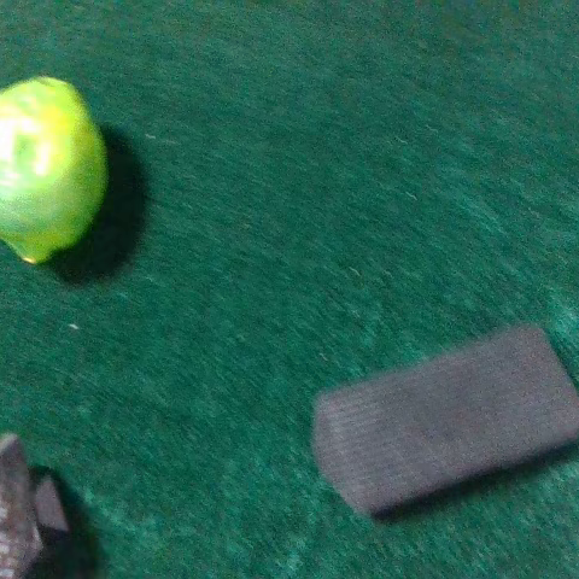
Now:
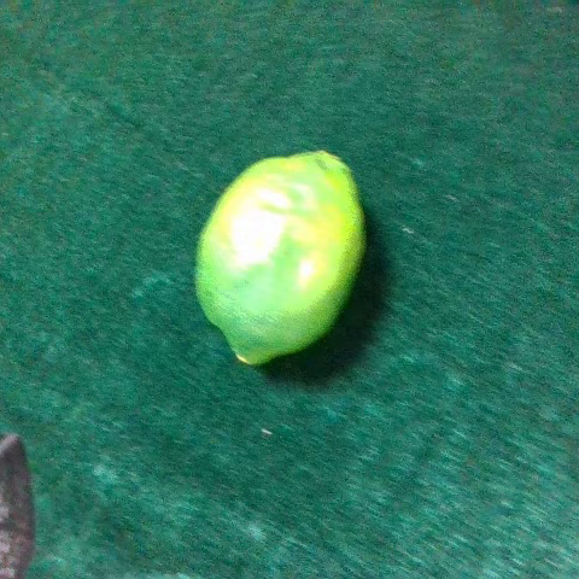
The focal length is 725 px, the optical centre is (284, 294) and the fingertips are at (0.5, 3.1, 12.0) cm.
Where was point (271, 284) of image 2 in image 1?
[16, 171]
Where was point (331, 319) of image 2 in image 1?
[84, 201]
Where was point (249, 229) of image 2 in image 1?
out of view
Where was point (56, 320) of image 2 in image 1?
out of view
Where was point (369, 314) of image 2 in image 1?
[135, 209]
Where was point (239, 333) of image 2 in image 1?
[6, 224]
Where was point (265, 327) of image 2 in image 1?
[21, 209]
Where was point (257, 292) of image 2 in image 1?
[6, 180]
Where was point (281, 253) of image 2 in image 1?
[19, 147]
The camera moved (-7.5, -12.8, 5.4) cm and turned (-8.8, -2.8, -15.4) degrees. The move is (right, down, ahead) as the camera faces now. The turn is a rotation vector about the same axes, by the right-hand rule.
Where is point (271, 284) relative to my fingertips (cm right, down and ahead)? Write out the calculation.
Same point in image 1: (16, 171)
Lens distortion: small
Without the rotation = (16, 171) rotated by (8.8, 2.8, 15.4) degrees = (102, -9)
Parallax in y = -9 - 284 = -293 px
Pixels from centre = -9 - 294 = -303 px
Depth = (focal length · move down - pixels from centre · move ahead) / parallax = (725 · (-12.8) - (-303) · 5.4) / (-293) = (-9280 - (-1636.2)) / (-293) = -7643.8 / (-293) = 26.1 cm
Right of the camera = (x - centre x) · depth / focal length = (271 - 284) · 26.1 / 725 = -0.5 cm
Down from the camera = (y - centre y) · depth / focal length = (284 - 294) · 26.1 / 725 = -0.4 cm
From the fingertips = (right, down, depth) - fingertips = (-0.5, -0.4, 26.1) - (0.5, 3.1, 12.0) = (-1.0, -3.5, 14.1) cm
Is that point where the fingertips would close? no
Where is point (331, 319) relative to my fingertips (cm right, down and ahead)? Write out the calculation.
Same point in image 1: (84, 201)
Lens distortion: small
Without the rotation = (84, 201) rotated by (8.8, 2.8, 15.4) degrees = (162, 41)
Parallax in y = 41 - 319 = -278 px
Pixels from centre = 41 - 294 = -253 px
Depth = (focal length · move down - pixels from centre · move ahead) / parallax = (725 · (-12.8) - (-253) · 5.4) / (-278) = (-9280 - (-1366.2)) / (-278) = -7913.8 / (-278) = 28.5 cm
Right of the camera = (x - centre x) · depth / focal length = (331 - 284) · 28.5 / 725 = 1.8 cm
Down from the camera = (y - centre y) · depth / focal length = (319 - 294) · 28.5 / 725 = 1.0 cm
From the fingertips = (right, down, depth) - fingertips = (1.8, 1.0, 28.5) - (0.5, 3.1, 12.0) = (1.3, -2.1, 16.5) cm
Is that point where the fingertips would close? no
